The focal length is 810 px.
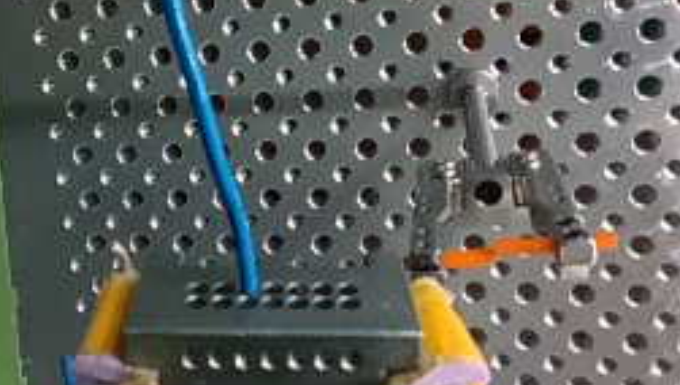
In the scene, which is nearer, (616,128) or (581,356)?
(616,128)

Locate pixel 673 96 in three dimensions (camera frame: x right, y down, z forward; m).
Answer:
(0.117, -0.034, 0.302)

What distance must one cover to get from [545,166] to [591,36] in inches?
5.15

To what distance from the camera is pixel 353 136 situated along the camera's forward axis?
0.321m

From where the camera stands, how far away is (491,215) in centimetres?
19.8

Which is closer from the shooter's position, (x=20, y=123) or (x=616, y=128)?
(x=616, y=128)

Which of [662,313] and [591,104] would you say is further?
[662,313]

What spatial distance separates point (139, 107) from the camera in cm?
32.8

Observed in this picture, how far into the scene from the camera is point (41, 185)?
0.344m

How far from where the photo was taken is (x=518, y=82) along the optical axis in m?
0.307

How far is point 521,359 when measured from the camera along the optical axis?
34.0cm

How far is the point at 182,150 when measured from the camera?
331 millimetres

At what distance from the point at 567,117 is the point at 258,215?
4.93 inches

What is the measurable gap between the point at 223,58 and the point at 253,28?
0.67 inches

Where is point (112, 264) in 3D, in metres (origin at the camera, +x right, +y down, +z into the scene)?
(-0.100, 0.032, 0.352)

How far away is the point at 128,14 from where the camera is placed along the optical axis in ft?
1.039

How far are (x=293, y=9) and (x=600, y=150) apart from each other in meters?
0.125

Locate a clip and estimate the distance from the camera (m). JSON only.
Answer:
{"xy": [483, 193], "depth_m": 0.199}

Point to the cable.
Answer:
(193, 79)

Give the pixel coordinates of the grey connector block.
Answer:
(269, 313)
